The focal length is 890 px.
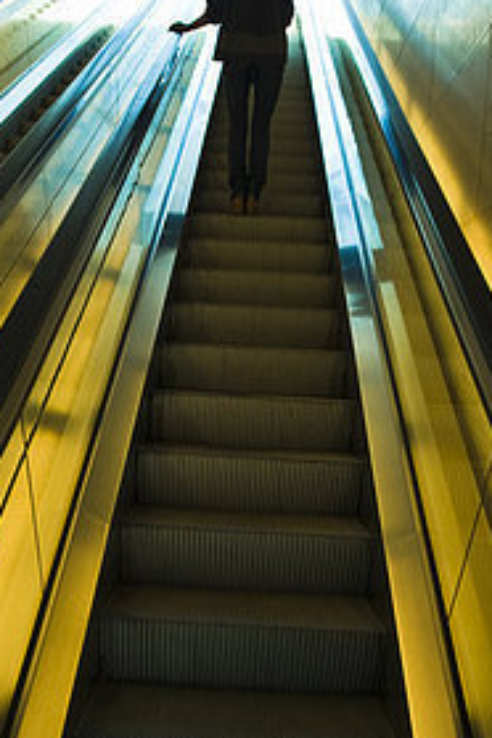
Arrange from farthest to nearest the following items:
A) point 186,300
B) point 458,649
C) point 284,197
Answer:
1. point 284,197
2. point 186,300
3. point 458,649

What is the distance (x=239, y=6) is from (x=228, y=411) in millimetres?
2804

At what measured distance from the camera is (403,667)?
211 centimetres

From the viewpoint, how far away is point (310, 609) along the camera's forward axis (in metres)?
2.48

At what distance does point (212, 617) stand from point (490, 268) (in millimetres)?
1789

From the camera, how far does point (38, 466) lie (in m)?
2.37

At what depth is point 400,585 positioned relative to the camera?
2.36 m

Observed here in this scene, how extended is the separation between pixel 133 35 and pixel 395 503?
18.6 ft

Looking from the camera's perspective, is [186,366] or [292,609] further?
[186,366]

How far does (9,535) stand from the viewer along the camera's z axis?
2.08 metres

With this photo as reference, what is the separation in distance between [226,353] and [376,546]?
1.30m

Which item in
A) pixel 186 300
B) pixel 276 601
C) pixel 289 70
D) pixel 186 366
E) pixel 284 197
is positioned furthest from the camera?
pixel 289 70

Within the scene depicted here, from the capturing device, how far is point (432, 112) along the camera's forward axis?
5.02 m

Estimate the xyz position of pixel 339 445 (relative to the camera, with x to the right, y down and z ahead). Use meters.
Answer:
(0.35, 0.29, 3.33)

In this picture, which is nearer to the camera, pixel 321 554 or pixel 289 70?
pixel 321 554

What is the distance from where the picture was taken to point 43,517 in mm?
2387

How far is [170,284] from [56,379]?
1637 millimetres

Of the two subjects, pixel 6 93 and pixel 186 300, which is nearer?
pixel 186 300

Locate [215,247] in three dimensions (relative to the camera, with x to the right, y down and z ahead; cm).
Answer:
(-16, -60, 468)

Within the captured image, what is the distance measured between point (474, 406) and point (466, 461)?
6.1 inches

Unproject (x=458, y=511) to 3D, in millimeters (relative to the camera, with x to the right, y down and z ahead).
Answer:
(569, 386, 2360)

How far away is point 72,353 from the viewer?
117 inches

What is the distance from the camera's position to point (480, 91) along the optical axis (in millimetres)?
3970
